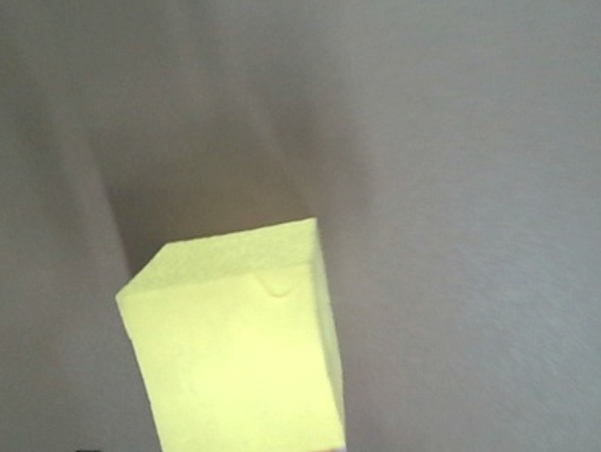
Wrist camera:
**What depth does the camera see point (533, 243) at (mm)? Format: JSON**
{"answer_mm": 223}

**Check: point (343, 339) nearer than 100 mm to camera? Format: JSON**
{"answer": false}

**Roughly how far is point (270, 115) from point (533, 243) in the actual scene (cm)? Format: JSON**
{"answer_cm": 10.8}

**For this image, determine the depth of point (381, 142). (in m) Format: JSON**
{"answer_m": 0.218}

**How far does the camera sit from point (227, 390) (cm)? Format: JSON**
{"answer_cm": 17.4}

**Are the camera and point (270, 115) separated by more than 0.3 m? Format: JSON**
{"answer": false}

